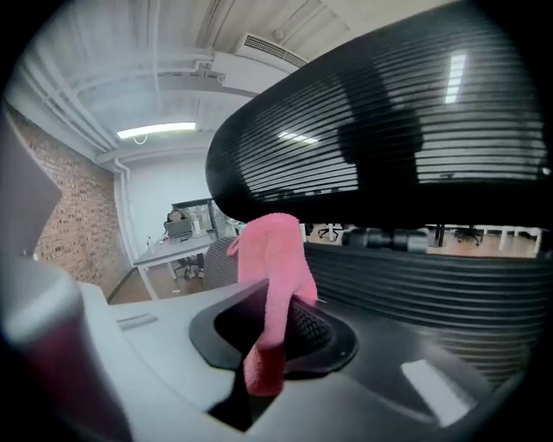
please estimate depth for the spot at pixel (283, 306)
88 mm.
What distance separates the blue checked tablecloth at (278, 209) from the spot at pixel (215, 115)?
Not visible.
